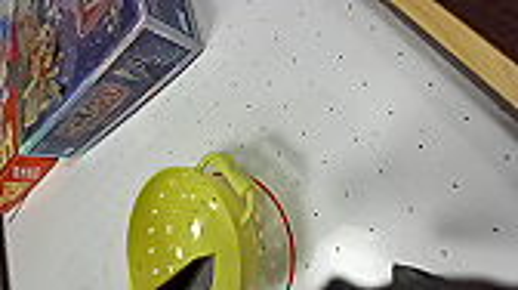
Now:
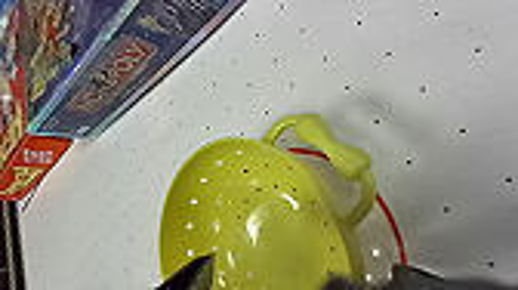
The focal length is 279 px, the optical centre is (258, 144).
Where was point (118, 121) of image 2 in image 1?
[99, 144]
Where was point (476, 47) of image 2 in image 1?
[331, 107]
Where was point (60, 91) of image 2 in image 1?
[50, 121]
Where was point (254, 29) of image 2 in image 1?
[203, 79]
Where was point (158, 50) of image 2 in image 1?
[132, 91]
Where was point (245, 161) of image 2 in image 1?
[190, 181]
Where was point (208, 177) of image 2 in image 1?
[164, 193]
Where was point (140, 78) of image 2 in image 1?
[117, 111]
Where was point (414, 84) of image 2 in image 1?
[299, 130]
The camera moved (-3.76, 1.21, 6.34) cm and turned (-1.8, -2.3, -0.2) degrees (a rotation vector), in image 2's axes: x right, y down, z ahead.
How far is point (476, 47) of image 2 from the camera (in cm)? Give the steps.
In image 1: (331, 107)
Lens distortion: small
Without the rotation = (331, 107) rotated by (1.8, 2.3, 0.2) degrees = (344, 98)
Shift in x = 344 - 476 = -132 px
Pixels from centre = 344 - 258 = 86 px
Depth = (focal length × move right - pixels from centre × move ahead) / shift = (279 × (-3.76) - 86 × 6.34) / (-132) = (-1049.04 - 545.24) / (-132) = -1594.28 / (-132) = 12.1 cm
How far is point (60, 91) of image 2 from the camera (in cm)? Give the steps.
In image 1: (50, 121)
Lens distortion: small
Without the rotation = (50, 121) rotated by (1.8, 2.3, 0.2) degrees = (66, 112)
Shift in y = 112 - 91 = 21 px
Pixels from centre = 112 - 144 = -32 px
Depth = (focal length × move down - pixels from centre × move ahead) / shift = (279 × 1.21 - (-32) × 6.34) / 21 = (337.59 - (-202.88)) / 21 = 540.47 / 21 = 25.7 cm
